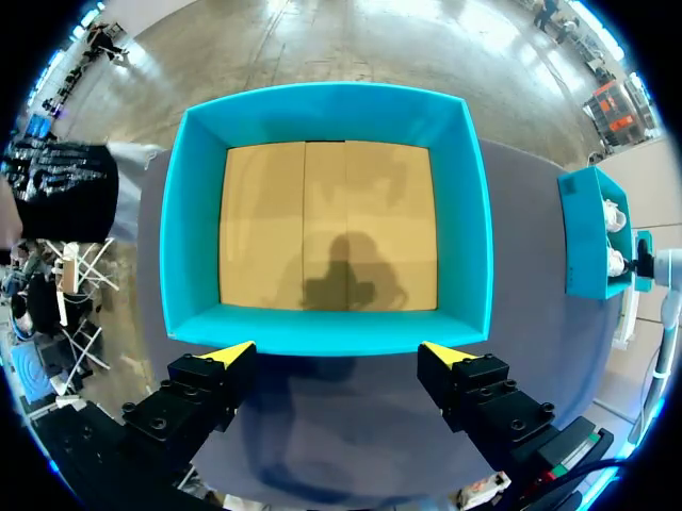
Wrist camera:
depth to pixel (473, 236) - 232 mm.
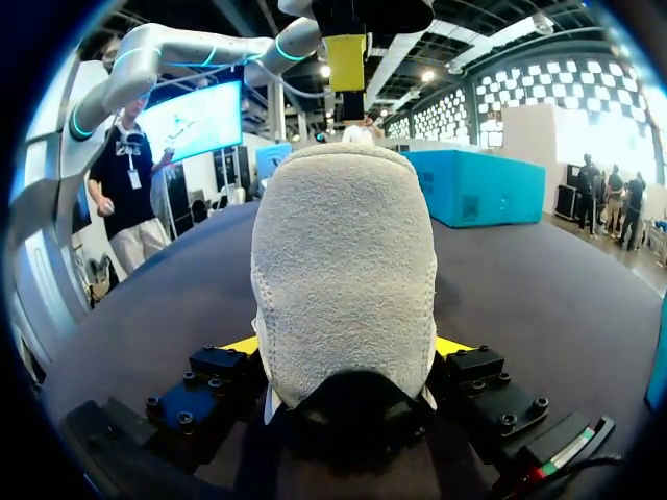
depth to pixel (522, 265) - 223 mm.
